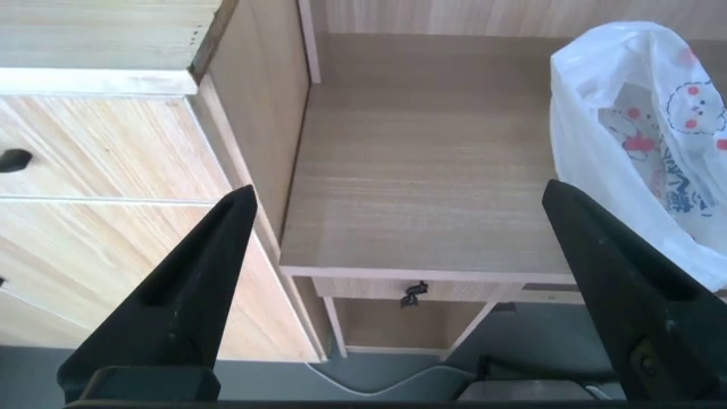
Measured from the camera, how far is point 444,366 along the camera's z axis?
990mm

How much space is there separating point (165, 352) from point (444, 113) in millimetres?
537

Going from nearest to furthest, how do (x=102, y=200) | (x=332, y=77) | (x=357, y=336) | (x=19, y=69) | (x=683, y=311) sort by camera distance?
1. (x=683, y=311)
2. (x=19, y=69)
3. (x=102, y=200)
4. (x=332, y=77)
5. (x=357, y=336)

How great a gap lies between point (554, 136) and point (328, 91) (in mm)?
327

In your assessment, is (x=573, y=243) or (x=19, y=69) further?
(x=19, y=69)

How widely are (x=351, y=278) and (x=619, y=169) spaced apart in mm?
319

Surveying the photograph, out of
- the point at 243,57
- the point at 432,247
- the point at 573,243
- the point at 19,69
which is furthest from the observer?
the point at 432,247

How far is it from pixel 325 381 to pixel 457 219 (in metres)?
0.707

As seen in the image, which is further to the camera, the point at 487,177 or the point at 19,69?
the point at 487,177

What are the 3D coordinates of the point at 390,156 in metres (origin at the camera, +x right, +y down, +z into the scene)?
(0.039, -0.072, 0.509)

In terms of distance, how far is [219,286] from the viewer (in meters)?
0.101

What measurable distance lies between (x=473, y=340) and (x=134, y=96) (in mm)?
1007

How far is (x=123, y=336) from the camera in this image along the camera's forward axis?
75 millimetres

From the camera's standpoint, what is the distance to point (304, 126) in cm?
53.7

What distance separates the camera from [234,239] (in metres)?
0.112

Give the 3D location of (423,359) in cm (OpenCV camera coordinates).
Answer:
(16.6, 40.3, 100.1)

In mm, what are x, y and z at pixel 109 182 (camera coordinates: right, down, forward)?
(-215, -23, 320)

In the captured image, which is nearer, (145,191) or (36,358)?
(145,191)

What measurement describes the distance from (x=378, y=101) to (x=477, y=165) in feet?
0.585

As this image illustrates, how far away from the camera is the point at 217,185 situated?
31.6 centimetres

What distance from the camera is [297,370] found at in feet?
3.236

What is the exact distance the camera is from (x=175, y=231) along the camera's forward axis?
387 millimetres

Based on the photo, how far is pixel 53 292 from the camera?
0.603m
